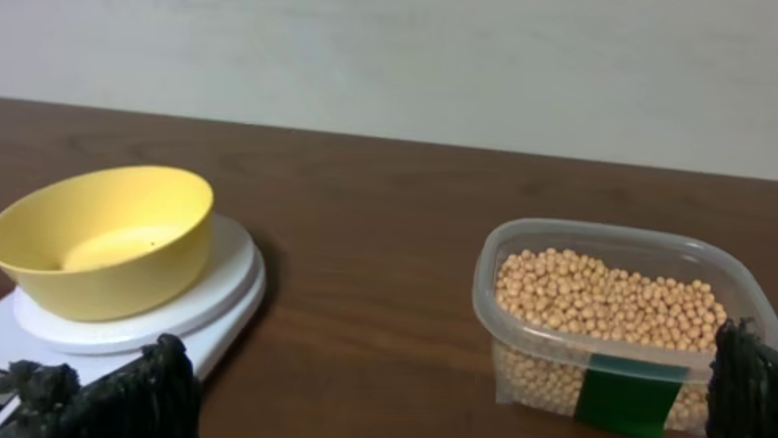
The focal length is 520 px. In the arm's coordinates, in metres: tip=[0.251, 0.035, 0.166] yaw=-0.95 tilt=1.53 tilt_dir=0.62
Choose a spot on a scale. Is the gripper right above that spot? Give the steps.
Scale: at (13, 333)
Where the gripper would land: below the image
Offset right in the image ≈ -0.250 m
Offset up in the image ≈ 0.165 m
Image right, in the arm's axes = (cos(yaw), sin(yaw)) = (cos(-0.95), sin(-0.95)) = (0.582, -0.813)
Image up, in the arm's axes = (-sin(yaw), cos(yaw)) = (0.813, 0.582)
Move = offset right × image right + offset up × image up = -0.250 × (0.582, -0.813) + 0.165 × (0.813, 0.582) = (-0.011, 0.299) m
New position = tip + move = (0.251, 0.035) + (-0.011, 0.299) = (0.240, 0.334) m
Distance to move = √((-0.011)² + 0.299²) = 0.299 m
Lined up (within 0.02 m)? 0.299 ≥ 0.02, so no
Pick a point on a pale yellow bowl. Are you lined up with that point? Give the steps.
Pale yellow bowl: at (99, 244)
Where the gripper would land: below the image
Offset right in the image ≈ -0.227 m
Offset up in the image ≈ 0.224 m
Image right, in the arm's axes = (cos(yaw), sin(yaw)) = (cos(-0.95), sin(-0.95)) = (0.582, -0.813)
Image up, in the arm's axes = (-sin(yaw), cos(yaw)) = (0.813, 0.582)
Move = offset right × image right + offset up × image up = -0.227 × (0.582, -0.813) + 0.224 × (0.813, 0.582) = (0.050, 0.315) m
New position = tip + move = (0.251, 0.035) + (0.050, 0.315) = (0.301, 0.350) m
Distance to move = √(0.050² + 0.315²) = 0.319 m
Lined up (within 0.02 m)? 0.319 ≥ 0.02, so no
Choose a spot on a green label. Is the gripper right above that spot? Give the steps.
Green label: at (627, 398)
Where the gripper would land: below the image
Offset right in the image ≈ 0.097 m
Offset up in the image ≈ 0.121 m
Image right, in the arm's axes = (cos(yaw), sin(yaw)) = (cos(-0.95), sin(-0.95)) = (0.582, -0.813)
Image up, in the arm's axes = (-sin(yaw), cos(yaw)) = (0.813, 0.582)
Move = offset right × image right + offset up × image up = 0.097 × (0.582, -0.813) + 0.121 × (0.813, 0.582) = (0.155, -0.008) m
New position = tip + move = (0.251, 0.035) + (0.155, -0.008) = (0.406, 0.027) m
Distance to move = √(0.155² + (-0.008)²) = 0.155 m
Lined up (within 0.02 m)? 0.155 ≥ 0.02, so no
